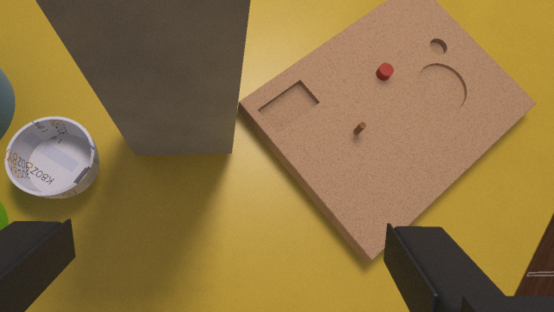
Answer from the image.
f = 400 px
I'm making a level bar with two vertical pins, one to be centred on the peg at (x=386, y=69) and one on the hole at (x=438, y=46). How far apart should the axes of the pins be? 2 inches
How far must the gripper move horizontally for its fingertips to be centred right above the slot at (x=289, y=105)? 5 inches
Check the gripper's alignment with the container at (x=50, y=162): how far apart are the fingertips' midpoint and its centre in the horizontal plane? 5 inches
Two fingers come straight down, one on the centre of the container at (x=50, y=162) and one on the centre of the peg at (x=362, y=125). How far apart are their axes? 8 inches
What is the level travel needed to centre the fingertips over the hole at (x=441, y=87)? 8 inches
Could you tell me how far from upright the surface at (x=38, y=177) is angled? 90°
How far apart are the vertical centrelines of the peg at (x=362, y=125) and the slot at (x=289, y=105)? 2 inches
